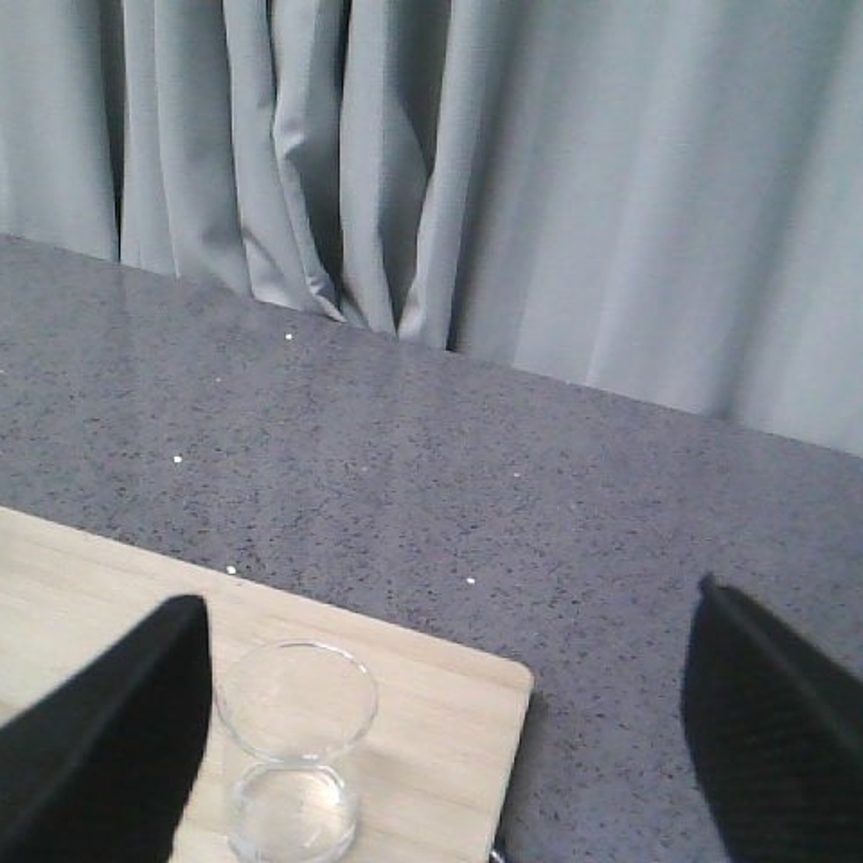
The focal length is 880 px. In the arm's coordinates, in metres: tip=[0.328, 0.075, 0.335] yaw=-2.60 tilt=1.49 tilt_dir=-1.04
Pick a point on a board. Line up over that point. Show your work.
Board: pixel (8, 594)
Where the gripper would land: below the image
Error right in the image ≈ -0.171 m
Error up in the image ≈ 0.217 m
Image right, in the arm's axes = (cos(yaw), sin(yaw)) = (cos(-2.60), sin(-2.60)) = (-0.857, -0.516)
Image up, in the arm's axes = (-sin(yaw), cos(yaw)) = (0.516, -0.857)
Move = error right · image right + error up · image up = -0.171 · (-0.857, -0.516) + 0.217 · (0.516, -0.857) = (0.259, -0.098) m
New position = tip + move = (0.328, 0.075) + (0.259, -0.098) = (0.587, -0.023) m
Distance to move = √(0.259² + (-0.098)²) = 0.277 m
Lined up already (within 0.02 m)? 0.277 ≥ 0.02, so no
